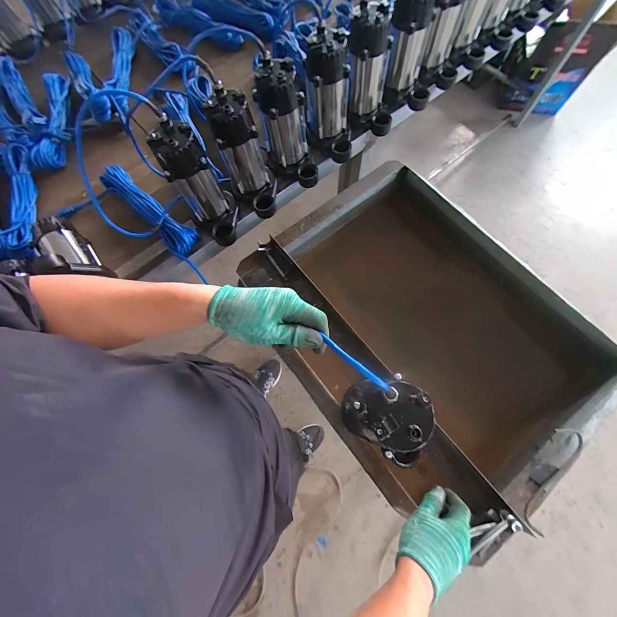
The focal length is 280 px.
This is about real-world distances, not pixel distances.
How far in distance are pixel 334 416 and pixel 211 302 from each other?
387 mm

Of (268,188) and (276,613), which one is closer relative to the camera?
(268,188)

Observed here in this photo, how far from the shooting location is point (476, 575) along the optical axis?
1.097 m

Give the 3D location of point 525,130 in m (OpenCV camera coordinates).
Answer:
(1.450, -1.193, 1.886)

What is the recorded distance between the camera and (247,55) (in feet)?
3.202

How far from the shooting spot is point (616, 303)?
4.846ft

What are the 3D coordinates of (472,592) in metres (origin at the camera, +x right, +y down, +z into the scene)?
(0.626, 1.087, 1.076)

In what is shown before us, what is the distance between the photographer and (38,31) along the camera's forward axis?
1.024 m

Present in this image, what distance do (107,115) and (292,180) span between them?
616mm

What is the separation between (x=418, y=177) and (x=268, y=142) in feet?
1.391

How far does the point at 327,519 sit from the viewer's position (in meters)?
1.181

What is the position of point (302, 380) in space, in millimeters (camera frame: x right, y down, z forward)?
(-12, 158, 619)

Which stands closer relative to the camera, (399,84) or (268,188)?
(268,188)

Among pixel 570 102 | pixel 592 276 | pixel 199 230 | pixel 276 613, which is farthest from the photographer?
pixel 570 102

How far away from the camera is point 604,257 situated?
1583mm

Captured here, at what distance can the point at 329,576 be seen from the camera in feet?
3.737

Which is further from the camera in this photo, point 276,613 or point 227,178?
point 276,613

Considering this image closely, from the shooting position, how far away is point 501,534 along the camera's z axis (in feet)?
1.658

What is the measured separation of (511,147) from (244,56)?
1.786m

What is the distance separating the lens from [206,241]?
730 mm

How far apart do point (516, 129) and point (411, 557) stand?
8.137ft

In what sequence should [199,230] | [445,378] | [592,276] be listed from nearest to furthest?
1. [199,230]
2. [445,378]
3. [592,276]

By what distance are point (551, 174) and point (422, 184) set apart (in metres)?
1.658
